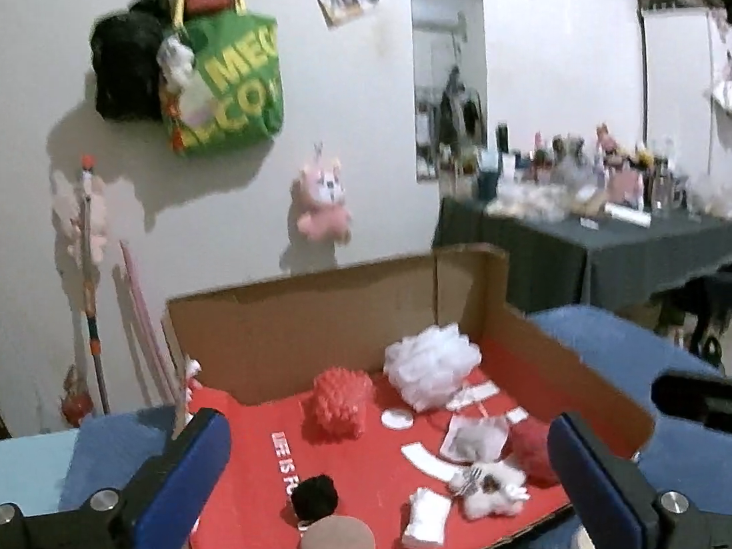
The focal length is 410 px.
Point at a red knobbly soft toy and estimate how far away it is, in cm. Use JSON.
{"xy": [342, 405], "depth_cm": 35.2}
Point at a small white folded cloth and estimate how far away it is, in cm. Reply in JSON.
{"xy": [425, 519], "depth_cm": 26.2}
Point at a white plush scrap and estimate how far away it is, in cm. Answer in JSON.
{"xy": [491, 487], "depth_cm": 29.6}
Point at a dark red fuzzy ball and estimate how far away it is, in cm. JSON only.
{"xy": [534, 449], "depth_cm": 31.3}
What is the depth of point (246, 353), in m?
0.396
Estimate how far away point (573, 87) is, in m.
1.447
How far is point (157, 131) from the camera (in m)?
0.977
